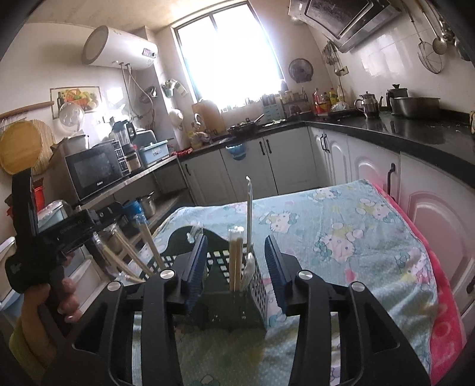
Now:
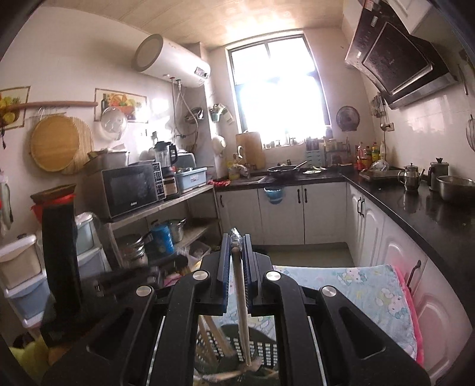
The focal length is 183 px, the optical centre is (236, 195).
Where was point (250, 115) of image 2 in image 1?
[203, 87]
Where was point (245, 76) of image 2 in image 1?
[193, 49]
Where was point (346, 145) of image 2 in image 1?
[303, 95]
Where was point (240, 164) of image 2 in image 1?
[200, 132]
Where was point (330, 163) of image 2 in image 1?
[289, 114]
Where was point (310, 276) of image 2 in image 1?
[278, 203]
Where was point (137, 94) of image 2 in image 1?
[89, 86]
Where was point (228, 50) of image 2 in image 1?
[173, 29]
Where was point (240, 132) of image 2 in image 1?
[195, 102]
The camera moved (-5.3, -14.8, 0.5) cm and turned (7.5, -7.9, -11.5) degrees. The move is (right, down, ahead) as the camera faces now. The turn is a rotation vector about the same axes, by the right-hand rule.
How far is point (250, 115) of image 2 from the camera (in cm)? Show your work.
In image 1: (203, 87)
Lens distortion: too large to triangulate
Depth by eye ≈ 221.1 cm
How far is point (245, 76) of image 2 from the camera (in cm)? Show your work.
In image 1: (193, 49)
Lens distortion: too large to triangulate
Depth by eye ≈ 211.1 cm
